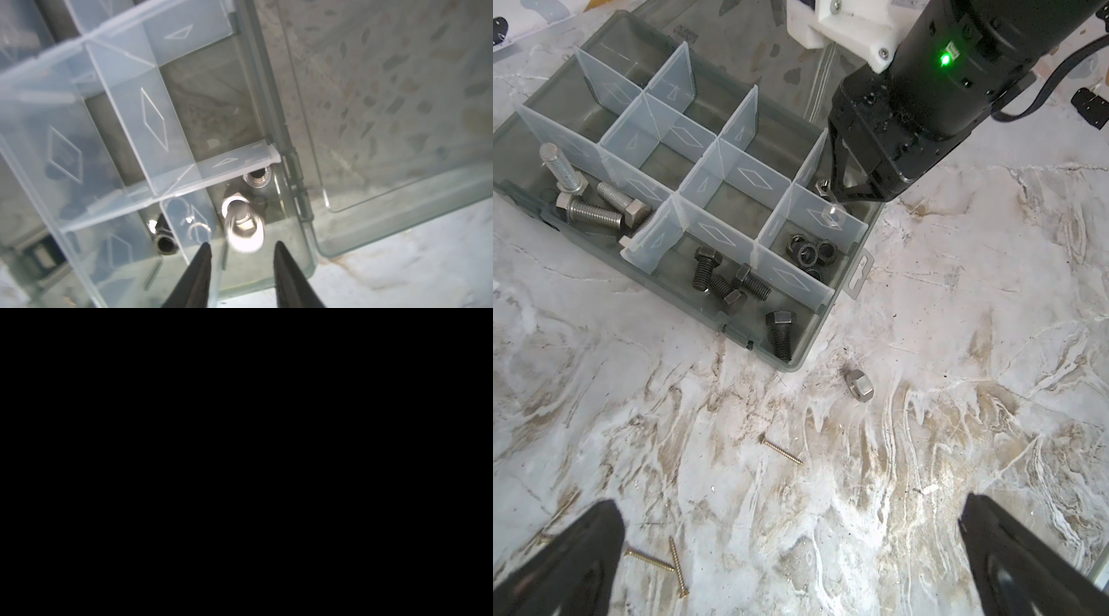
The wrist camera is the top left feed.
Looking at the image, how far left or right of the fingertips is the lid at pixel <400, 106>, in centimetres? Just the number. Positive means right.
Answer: +11.5
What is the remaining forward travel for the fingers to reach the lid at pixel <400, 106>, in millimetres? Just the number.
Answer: 63
